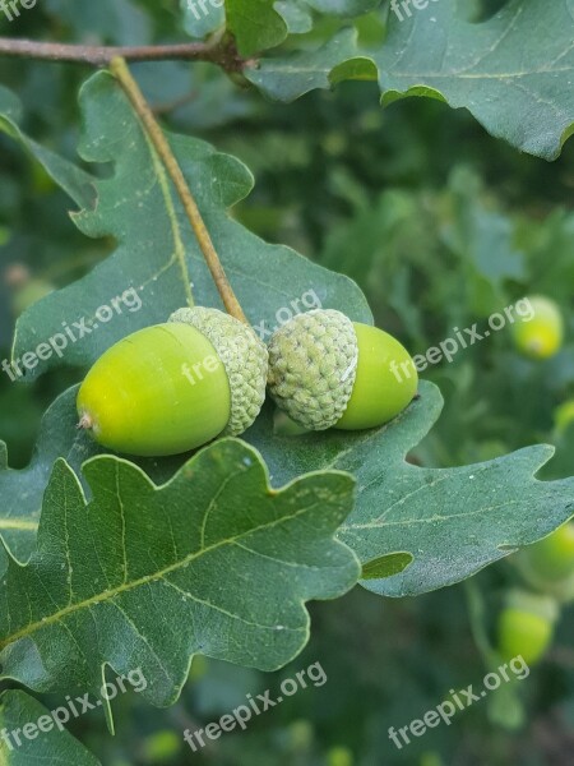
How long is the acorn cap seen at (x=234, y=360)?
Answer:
1.7 cm
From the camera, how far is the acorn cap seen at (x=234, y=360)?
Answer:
22.4 cm
